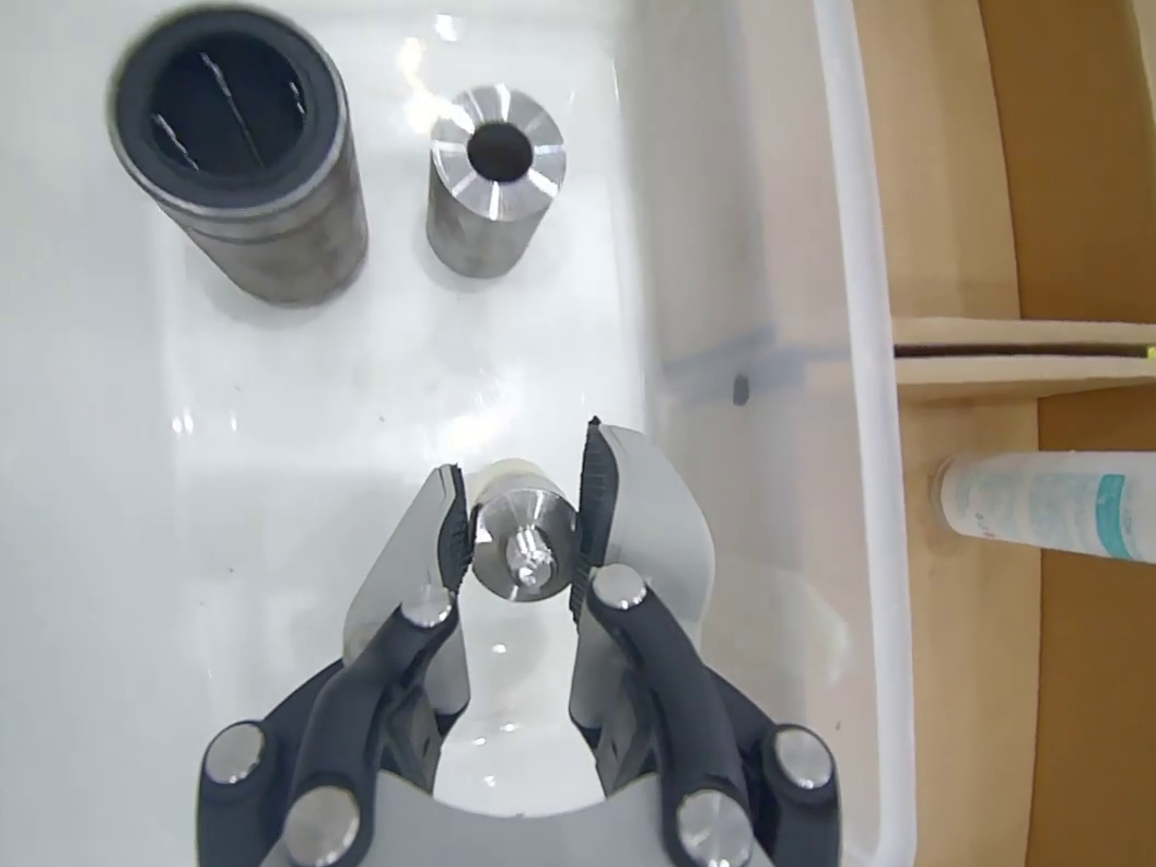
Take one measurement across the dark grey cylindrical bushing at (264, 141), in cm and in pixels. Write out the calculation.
True size ≈ 5.0 cm
Edges: (176, 223), (338, 73)
Apparent size = √((338 − 176)² + (223 − 73)²) = 221 px
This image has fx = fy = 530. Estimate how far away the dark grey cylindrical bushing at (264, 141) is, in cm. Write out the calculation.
Depth = focal length × true size / apparent size = 530 × 5.0 / 221 = 12.0 cm
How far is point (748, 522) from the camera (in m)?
0.162
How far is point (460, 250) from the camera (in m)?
0.171
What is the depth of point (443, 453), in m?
0.191
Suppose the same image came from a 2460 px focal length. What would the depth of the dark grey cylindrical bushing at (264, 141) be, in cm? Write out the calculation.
Depth = focal length × true size / apparent size = 2460 × 5.0 / 221 = 55.7 cm
